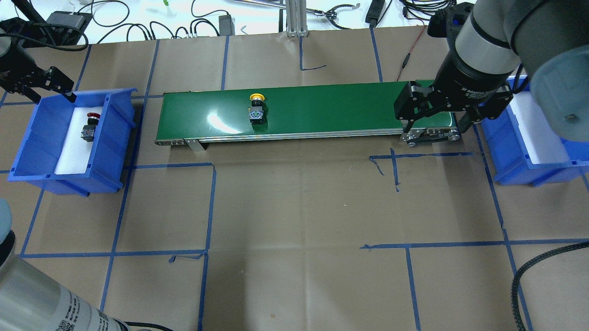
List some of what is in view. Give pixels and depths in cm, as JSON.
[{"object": "aluminium frame post", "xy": [296, 11], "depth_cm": 97.8}, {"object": "red black power wire", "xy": [406, 60], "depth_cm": 100.3}]
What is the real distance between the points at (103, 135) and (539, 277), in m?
1.091
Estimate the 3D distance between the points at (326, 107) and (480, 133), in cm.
43.2
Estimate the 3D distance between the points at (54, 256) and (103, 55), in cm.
66.9
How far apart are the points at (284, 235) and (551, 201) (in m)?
0.674
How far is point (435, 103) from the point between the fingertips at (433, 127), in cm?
8.9
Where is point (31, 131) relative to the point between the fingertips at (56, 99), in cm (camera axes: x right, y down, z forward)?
-9.5, 7.3, 4.0
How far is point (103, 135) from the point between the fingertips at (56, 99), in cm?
13.5
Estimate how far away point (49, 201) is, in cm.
87.4
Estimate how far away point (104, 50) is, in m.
1.098
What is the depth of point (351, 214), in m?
0.818
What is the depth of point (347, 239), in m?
0.790
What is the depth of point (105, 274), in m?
0.791
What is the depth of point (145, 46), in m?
1.096
